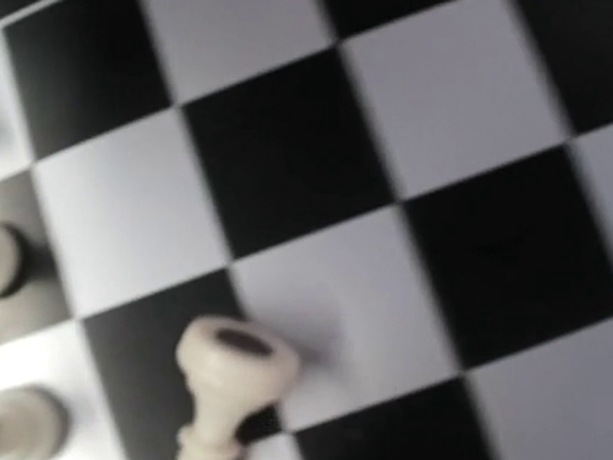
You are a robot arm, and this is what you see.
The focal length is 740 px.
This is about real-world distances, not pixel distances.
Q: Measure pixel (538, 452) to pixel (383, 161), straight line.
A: roughly 5.7 cm
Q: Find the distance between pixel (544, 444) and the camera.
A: roughly 12.1 cm
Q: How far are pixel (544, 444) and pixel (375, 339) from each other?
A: roughly 3.5 cm
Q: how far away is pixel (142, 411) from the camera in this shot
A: roughly 13.2 cm
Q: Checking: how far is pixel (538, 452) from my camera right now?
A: roughly 12.1 cm
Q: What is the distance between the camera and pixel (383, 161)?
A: roughly 13.0 cm
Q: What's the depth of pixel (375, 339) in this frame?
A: roughly 12.7 cm
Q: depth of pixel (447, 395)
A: roughly 12.4 cm
